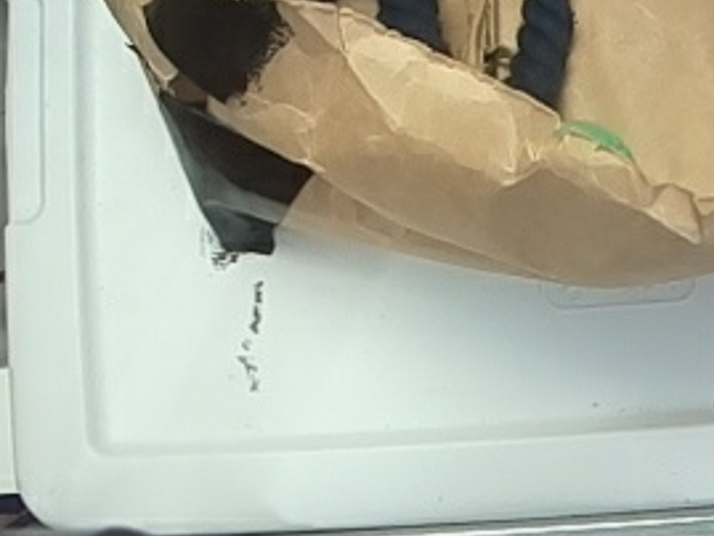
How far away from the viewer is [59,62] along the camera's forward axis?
31.6 cm

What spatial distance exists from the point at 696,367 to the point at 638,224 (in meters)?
0.13

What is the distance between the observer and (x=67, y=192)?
0.31 metres

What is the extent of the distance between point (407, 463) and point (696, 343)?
9.9cm

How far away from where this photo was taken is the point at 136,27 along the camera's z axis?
0.639 ft

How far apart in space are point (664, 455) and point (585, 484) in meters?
0.03

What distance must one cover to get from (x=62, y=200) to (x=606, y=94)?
184mm

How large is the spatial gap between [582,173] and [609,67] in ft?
0.45

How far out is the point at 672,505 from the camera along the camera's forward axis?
0.851 ft

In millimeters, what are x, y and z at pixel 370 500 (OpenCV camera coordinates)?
(3, 73, 279)

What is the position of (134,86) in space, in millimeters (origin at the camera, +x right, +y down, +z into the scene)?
(-76, -61, 309)

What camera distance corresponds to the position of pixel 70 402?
0.30 m

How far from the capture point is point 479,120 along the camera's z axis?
16.1 centimetres

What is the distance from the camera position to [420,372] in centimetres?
27.9

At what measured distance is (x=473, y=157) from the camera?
0.16 metres

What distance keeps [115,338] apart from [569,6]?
0.598ft

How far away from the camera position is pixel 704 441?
0.26 meters

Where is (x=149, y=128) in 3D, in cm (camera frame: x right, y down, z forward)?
(-7.0, -4.7, 30.7)
